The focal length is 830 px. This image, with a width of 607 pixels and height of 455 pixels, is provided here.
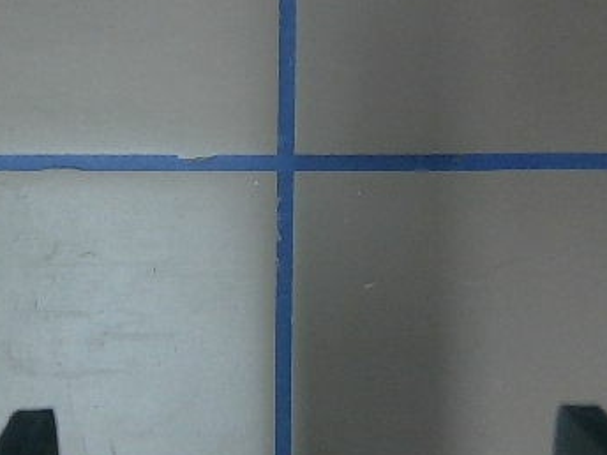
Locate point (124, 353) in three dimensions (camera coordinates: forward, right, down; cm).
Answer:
(49.8, -10.9, 7.7)

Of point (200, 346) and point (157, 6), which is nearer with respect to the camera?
point (157, 6)

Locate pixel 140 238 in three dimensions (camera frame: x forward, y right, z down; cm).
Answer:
(48.8, -9.8, 0.7)

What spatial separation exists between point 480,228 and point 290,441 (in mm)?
174

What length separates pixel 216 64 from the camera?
0.47 m

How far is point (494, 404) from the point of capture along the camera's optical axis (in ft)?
1.69

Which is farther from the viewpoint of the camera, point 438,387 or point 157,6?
point 438,387

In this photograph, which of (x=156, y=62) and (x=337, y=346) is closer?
(x=156, y=62)

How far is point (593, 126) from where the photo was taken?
49.2 centimetres

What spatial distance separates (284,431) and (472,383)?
0.12 meters

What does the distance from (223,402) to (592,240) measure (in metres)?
0.24

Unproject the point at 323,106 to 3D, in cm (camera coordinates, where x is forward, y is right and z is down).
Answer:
(48.2, 1.2, -7.0)

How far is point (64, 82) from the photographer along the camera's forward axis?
0.47 meters

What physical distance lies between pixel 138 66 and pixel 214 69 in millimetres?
44

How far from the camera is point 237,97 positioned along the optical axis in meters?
0.48

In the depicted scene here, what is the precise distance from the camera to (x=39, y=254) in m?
0.49

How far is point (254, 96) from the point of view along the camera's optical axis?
1.572 ft

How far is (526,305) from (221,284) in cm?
18.4

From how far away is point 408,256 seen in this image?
49.8 centimetres

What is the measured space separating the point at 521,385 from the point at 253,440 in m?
0.17

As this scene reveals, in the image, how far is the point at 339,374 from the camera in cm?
50.7
